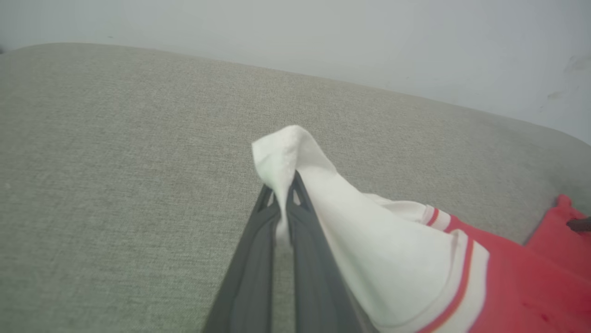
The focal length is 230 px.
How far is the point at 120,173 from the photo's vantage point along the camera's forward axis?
0.529ft

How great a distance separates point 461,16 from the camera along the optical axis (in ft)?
1.452

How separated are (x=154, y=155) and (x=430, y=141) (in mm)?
291

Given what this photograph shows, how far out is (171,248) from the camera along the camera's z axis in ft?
0.441

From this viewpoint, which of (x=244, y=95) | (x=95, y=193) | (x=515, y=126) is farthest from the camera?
(x=515, y=126)

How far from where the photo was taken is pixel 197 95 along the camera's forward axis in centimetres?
24.7

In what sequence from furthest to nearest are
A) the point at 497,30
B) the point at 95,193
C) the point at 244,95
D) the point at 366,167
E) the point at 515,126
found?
1. the point at 497,30
2. the point at 515,126
3. the point at 244,95
4. the point at 366,167
5. the point at 95,193

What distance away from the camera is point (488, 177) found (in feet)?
0.796

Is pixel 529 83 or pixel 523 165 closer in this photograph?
pixel 523 165

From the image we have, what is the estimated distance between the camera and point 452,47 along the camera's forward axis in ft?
1.594

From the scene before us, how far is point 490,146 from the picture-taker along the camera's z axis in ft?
0.968

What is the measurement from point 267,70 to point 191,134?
176 mm

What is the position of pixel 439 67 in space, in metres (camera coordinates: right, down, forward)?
(0.343, -0.217, 0.517)

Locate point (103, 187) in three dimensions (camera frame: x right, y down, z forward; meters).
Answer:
(-0.132, 0.019, 0.152)

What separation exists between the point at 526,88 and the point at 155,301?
85.5 centimetres

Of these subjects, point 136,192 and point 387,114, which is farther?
point 387,114

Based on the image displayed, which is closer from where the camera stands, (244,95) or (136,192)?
(136,192)

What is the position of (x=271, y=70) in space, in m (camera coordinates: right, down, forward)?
(-0.033, -0.132, 0.331)

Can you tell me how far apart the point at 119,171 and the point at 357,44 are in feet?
1.592

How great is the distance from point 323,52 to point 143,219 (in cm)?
46.9

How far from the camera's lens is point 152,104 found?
0.724ft

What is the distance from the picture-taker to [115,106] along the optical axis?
210 mm

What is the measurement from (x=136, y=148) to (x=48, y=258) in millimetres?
90
